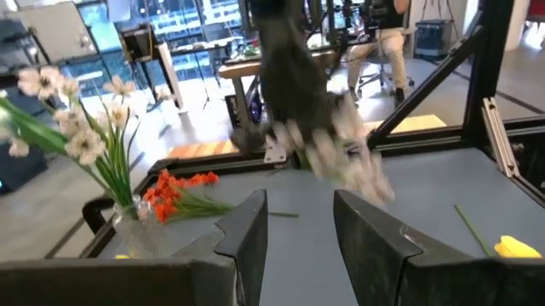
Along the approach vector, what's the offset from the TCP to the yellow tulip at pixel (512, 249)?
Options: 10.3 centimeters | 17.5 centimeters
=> 17.5 centimeters
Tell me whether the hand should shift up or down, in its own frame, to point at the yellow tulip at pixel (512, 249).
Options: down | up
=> down
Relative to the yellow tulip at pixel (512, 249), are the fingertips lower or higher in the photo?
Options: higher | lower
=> higher
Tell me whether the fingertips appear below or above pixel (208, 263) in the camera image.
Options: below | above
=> above
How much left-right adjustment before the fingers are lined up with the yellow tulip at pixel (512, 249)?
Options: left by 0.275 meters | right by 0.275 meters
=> right by 0.275 meters
